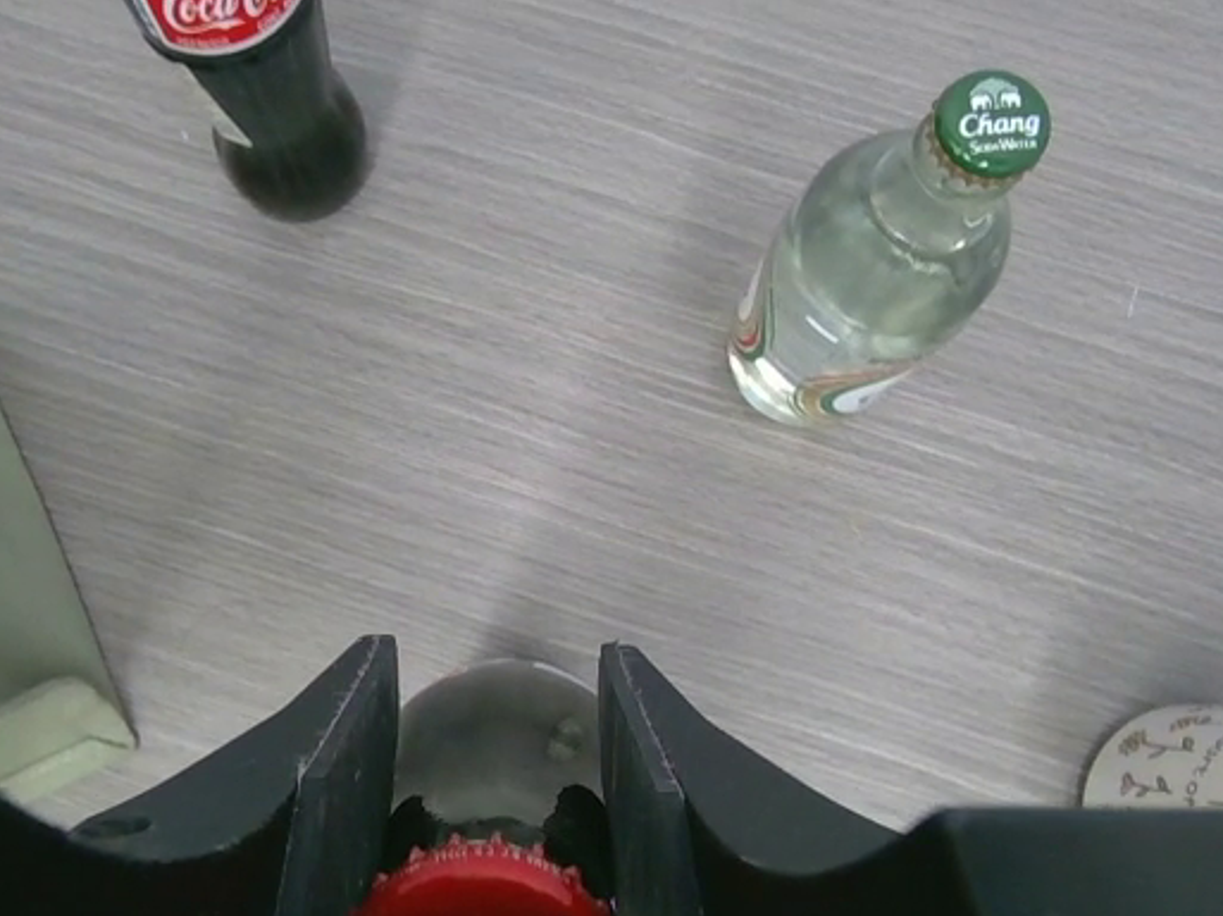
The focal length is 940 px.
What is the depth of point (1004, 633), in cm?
36.4
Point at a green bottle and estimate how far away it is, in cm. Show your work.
Location: (888, 254)
Edges: (810, 184), (976, 309)
Size in the image = sqrt((976 - 810)**2 + (309 - 184)**2) = 208 px
Physical size ~ 6.0 cm
Depth = focal length * physical size / size in the image = 940 * 6.0 / 208 = 27.1 cm
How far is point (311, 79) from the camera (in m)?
0.32
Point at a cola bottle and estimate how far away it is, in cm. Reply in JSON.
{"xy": [289, 130], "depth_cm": 33.2}
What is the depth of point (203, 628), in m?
0.37
